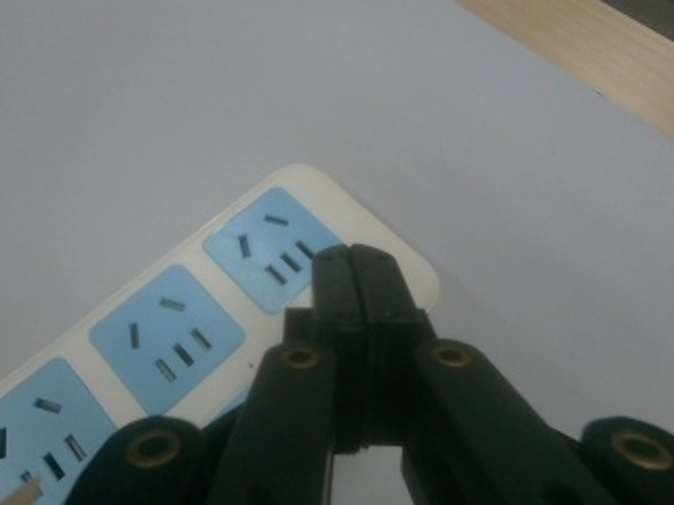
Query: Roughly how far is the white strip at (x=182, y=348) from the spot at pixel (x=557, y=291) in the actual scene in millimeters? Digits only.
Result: 140
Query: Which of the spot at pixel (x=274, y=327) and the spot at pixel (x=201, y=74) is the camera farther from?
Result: spot at pixel (x=201, y=74)
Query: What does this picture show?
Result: It shows a dark gripper with its jaws closed in front of a white and blue power strip on a pale surface.
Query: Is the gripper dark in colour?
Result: Yes, it is.
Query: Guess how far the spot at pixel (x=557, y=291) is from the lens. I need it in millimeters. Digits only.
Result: 182
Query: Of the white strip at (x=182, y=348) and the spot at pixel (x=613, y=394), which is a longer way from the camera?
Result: spot at pixel (x=613, y=394)
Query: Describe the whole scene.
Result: A white power strip with light blue socket panels lies diagonally on a plain pale grey surface. The dark jaws of a gripper reach in from the bottom and cover part of the strip. A strip of light wood-coloured material crosses the top right corner.
